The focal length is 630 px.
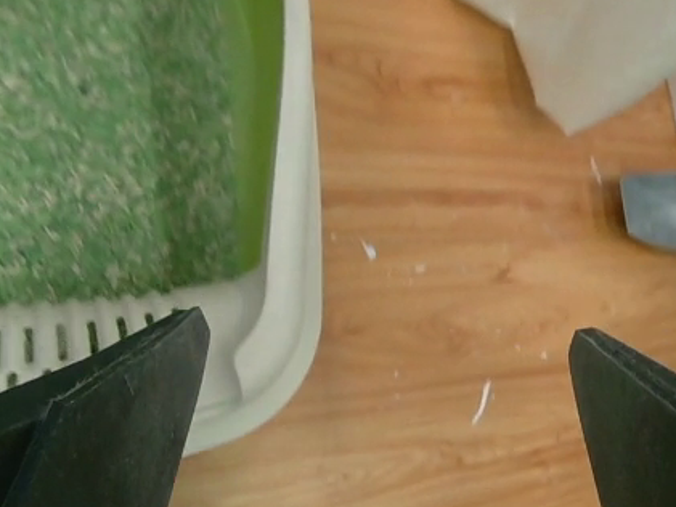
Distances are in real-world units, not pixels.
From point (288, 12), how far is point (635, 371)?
0.236 metres

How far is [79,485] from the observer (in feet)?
0.308

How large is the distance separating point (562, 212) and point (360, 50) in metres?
0.219

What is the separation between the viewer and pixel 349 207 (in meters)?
0.444

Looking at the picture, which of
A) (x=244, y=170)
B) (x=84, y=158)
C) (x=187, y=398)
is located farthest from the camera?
(x=244, y=170)

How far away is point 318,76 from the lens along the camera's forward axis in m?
0.459

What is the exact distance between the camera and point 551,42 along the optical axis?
0.466m

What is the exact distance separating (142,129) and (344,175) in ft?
0.464

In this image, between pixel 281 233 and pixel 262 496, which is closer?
pixel 281 233

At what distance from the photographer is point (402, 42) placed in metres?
0.499

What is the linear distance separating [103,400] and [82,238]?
0.257 meters

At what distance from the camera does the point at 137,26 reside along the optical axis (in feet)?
1.275

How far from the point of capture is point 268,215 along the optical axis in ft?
0.985

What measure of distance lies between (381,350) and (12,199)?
9.35 inches

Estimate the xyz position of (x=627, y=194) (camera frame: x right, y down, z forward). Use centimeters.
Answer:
(25.3, -5.1, 53.0)

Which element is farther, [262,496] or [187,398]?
[262,496]

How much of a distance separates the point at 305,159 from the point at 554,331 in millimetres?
288

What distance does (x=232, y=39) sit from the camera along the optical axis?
419 mm

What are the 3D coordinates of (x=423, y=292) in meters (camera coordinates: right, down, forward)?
(0.062, 0.028, 0.453)

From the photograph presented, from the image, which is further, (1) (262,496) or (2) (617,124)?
(2) (617,124)

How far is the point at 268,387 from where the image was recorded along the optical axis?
305 millimetres

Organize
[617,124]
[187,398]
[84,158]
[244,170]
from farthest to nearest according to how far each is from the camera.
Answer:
1. [617,124]
2. [244,170]
3. [84,158]
4. [187,398]

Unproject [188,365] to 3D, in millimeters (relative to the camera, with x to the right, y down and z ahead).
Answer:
(-33, 24, 141)
